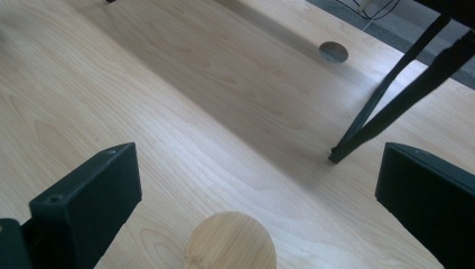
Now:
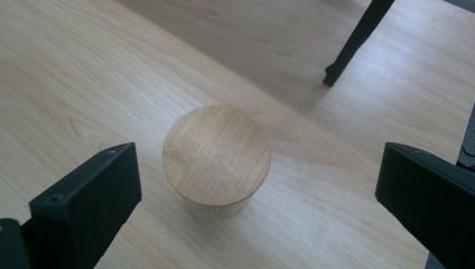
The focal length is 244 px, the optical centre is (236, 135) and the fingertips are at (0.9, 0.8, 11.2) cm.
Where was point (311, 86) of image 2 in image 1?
[317, 162]
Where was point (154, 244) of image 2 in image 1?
out of view
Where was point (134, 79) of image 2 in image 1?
[157, 146]
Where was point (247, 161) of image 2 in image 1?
out of view
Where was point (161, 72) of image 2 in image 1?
[181, 141]
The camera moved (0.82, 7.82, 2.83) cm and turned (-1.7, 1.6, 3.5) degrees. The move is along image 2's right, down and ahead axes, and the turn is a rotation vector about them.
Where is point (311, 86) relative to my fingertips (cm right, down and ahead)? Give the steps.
In image 1: (317, 162)
Lens distortion: small
Without the rotation = (317, 162) rotated by (1.7, -1.6, -3.5) degrees = (311, 150)
Shift in y = 150 - 86 = 64 px
Pixels from centre = 150 - 135 = 15 px
Depth = (focal length · move down - pixels from centre · move ahead) / shift = (244 · 7.82 - 15 · 2.83) / 64 = (1908.08 - 42.45) / 64 = 1865.63 / 64 = 29.2 cm
Right of the camera = (x - centre x) · depth / focal length = (311 - 236) · 29.2 / 244 = 9.0 cm
Down from the camera = (y - centre y) · depth / focal length = (86 - 135) · 29.2 / 244 = -5.9 cm
Offset = (right, down, depth) - fingertips = (9.0, -5.9, 29.2) - (0.9, 0.8, 11.2) = (8.1, -6.7, 18.0) cm
Between the fingers? no
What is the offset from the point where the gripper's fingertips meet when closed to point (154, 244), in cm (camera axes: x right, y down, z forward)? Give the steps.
In image 1: out of view, so can't triangulate
Depth ≈ 22.2 cm
Right of the camera ≈ -7.6 cm
Down from the camera ≈ 10.0 cm
Offset = (right, down, depth) - fingertips = (-7.6, 10.0, 22.2) - (0.9, 0.8, 11.2) = (-8.5, 9.2, 11.0) cm
Between the fingers? no
